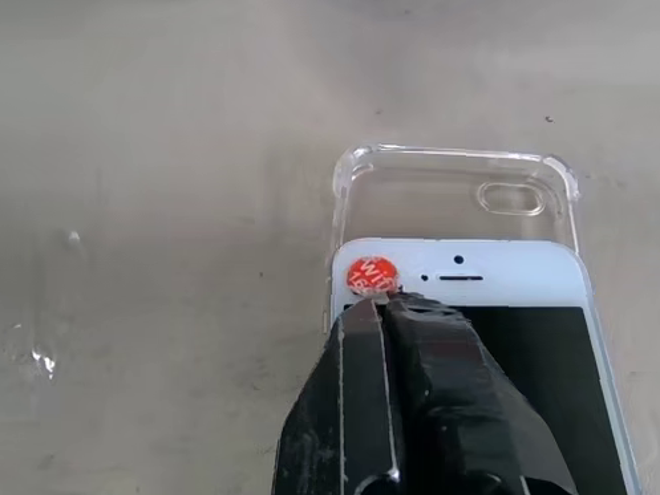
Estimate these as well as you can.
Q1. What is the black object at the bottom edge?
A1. The gripper's fingers

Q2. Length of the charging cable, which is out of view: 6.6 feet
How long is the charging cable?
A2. The charging cable is 6.6 feet long.

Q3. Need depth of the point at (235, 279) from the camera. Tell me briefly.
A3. I'd estimate 12.2 centimetres.

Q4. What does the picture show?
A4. A black gripper reaches over a white smartphone with a round red sticker, with a clear phone case beside it on a grey surface.

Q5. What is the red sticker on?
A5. The white smartphone

